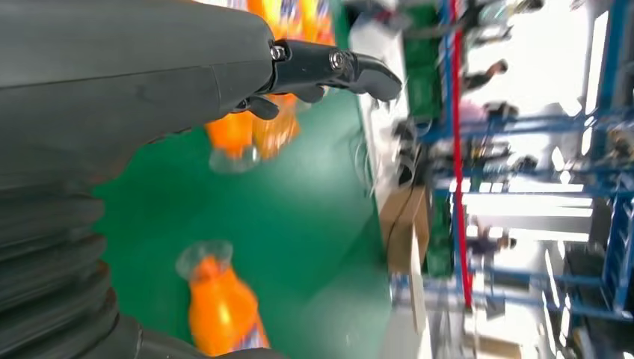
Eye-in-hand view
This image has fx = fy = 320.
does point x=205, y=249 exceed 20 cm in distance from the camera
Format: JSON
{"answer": true}
